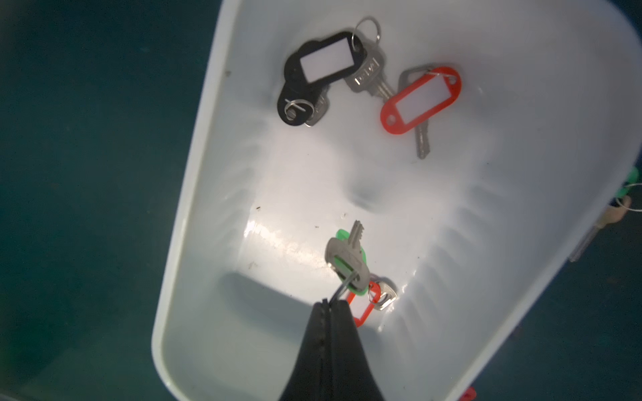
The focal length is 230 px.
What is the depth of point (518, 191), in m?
0.12
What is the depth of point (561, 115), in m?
0.11
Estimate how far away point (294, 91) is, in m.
0.13
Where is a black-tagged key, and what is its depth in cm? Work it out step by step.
Location: (326, 60)
Opposite edges: (285, 78), (362, 43)
Span in the image = √((362 - 285)² + (78 - 43)²) = 85 px
Physical span ≈ 4.6 cm
Distance from the camera = focal length · physical span / span in the image = 230 · 4.6 / 85 = 12.4 cm
